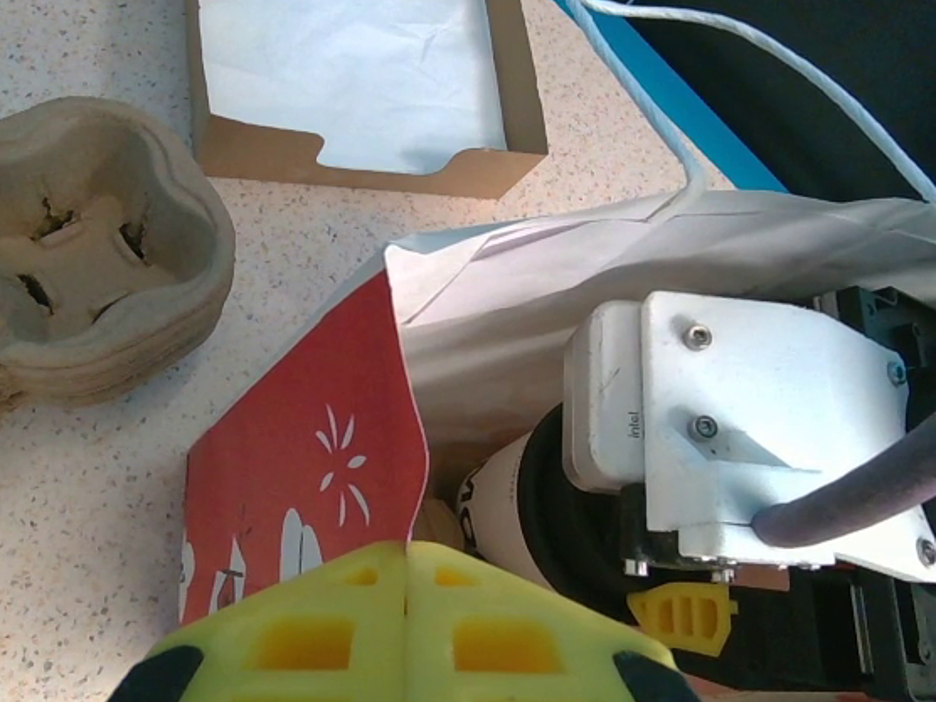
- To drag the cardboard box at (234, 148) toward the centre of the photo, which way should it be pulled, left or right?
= right
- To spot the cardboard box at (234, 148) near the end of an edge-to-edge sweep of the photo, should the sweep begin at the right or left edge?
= right
